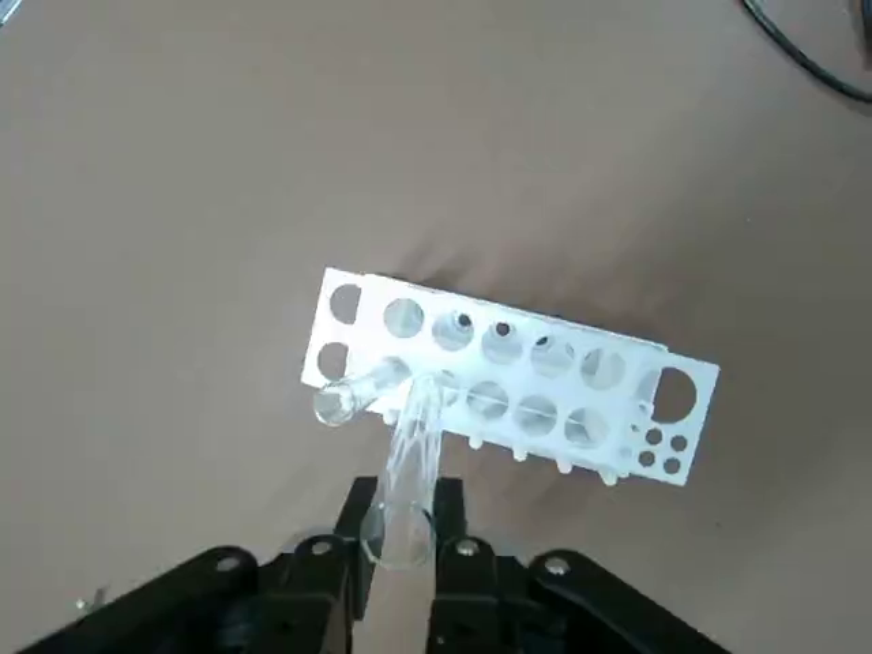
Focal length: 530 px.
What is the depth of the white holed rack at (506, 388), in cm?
29.3
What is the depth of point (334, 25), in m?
0.38
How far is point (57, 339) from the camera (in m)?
0.43
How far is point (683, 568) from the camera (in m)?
0.39
